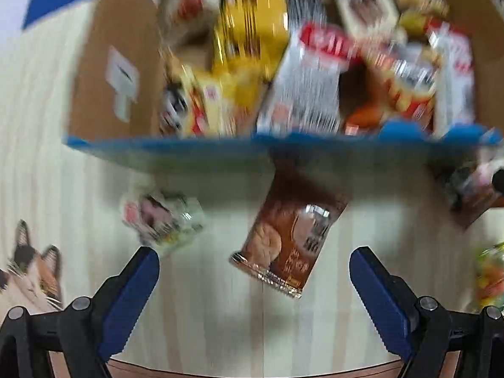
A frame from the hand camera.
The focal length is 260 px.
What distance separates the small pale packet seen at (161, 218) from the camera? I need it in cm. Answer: approximately 21.7 centimetres
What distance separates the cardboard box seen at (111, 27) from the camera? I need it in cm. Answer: approximately 14.4 centimetres
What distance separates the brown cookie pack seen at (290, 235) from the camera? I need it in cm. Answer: approximately 21.5 centimetres
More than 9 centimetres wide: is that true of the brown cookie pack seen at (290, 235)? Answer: no
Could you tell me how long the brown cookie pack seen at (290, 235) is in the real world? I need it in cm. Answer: approximately 9.6 centimetres
